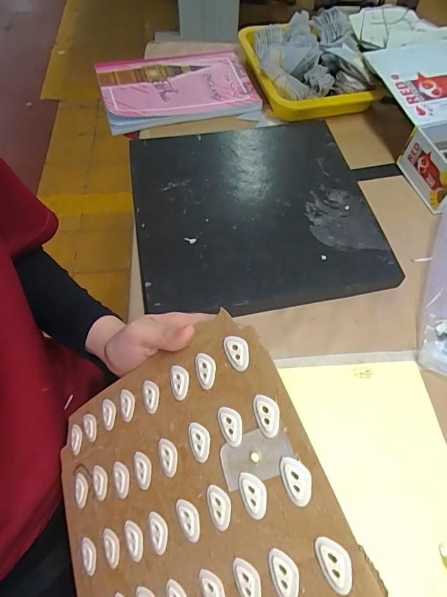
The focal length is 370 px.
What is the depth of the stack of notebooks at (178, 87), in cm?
62.0
